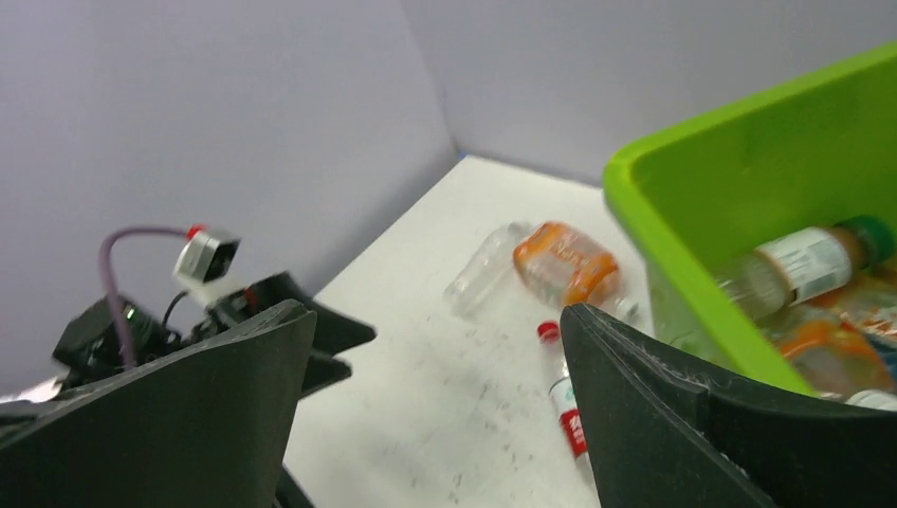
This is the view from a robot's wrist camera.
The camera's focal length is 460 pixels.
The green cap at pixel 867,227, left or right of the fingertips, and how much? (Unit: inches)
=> Around 13.3 in right.
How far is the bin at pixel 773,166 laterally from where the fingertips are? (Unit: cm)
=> Should be 24.2 cm right.
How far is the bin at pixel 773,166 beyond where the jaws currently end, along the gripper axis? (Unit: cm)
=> I'd say 17.8 cm.
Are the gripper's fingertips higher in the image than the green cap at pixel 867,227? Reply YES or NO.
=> NO.
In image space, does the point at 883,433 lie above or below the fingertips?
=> In the picture, the point at 883,433 is below the fingertips.
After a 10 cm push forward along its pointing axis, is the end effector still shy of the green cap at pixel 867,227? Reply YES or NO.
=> YES
